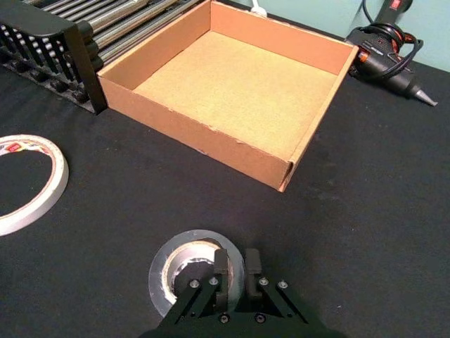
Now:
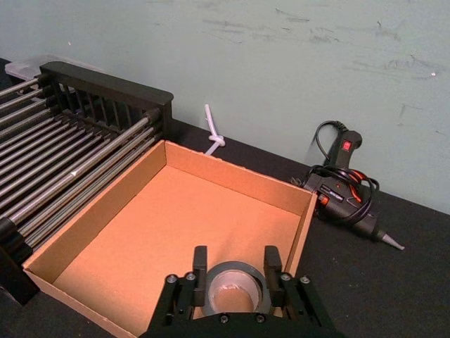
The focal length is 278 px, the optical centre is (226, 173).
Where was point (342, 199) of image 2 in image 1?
[383, 54]
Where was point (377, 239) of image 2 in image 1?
[411, 95]
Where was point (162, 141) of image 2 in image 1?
[208, 0]
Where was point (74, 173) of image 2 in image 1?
[135, 0]
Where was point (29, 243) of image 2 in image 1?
[101, 57]
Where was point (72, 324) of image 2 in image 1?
[138, 129]
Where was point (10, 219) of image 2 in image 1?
[89, 23]
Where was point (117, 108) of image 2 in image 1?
out of view
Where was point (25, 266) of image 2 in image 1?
[100, 74]
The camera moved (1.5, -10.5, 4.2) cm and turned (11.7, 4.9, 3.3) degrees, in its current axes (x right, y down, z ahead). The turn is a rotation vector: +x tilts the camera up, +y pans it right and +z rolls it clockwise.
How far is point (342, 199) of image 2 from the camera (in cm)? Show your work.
Same point in image 1: (383, 54)
Lens distortion: small
Corrected for the turn = (383, 54) rotated by (-11.7, -4.9, -3.3) degrees = (340, 113)
Disparity in y = 113 - 199 = -86 px
Pixels from centre = 113 - 173 = -60 px
Depth = (focal length * move down - pixels from centre * move ahead) / disparity = (278 * (-10.5) - (-60) * 4.2) / (-86) = (-2919 - (-252)) / (-86) = -2667 / (-86) = 31.0 cm
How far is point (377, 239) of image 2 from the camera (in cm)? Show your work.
Same point in image 1: (411, 95)
Lens distortion: small
Corrected for the turn = (411, 95) rotated by (-11.7, -4.9, -3.3) degrees = (370, 147)
Disparity in y = 147 - 239 = -92 px
Pixels from centre = 147 - 173 = -26 px
Depth = (focal length * move down - pixels from centre * move ahead) / disparity = (278 * (-10.5) - (-26) * 4.2) / (-92) = (-2919 - (-109.2)) / (-92) = -2809.8 / (-92) = 30.5 cm
